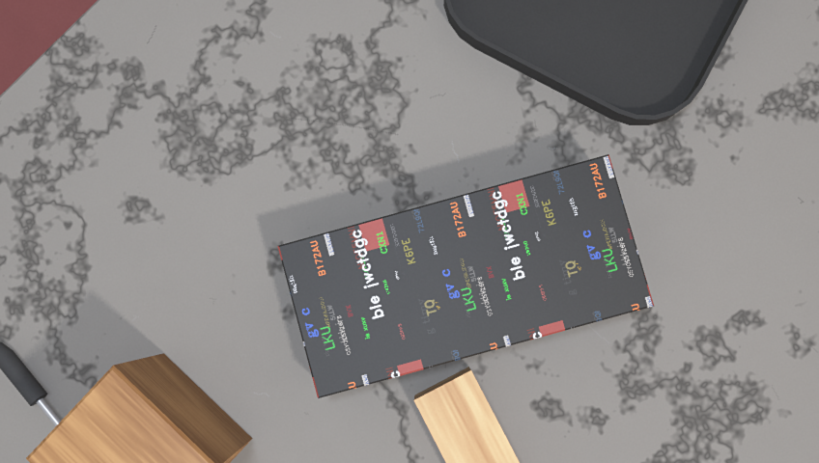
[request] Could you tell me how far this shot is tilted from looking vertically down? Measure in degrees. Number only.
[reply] 4
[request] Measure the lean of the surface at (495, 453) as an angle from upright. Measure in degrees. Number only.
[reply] 90
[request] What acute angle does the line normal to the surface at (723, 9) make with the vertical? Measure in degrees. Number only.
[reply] 0
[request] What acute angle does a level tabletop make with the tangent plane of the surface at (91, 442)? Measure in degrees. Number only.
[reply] 0
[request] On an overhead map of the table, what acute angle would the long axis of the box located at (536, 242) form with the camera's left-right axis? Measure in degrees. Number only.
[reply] 15
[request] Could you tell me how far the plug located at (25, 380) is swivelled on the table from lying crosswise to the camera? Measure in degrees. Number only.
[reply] 49
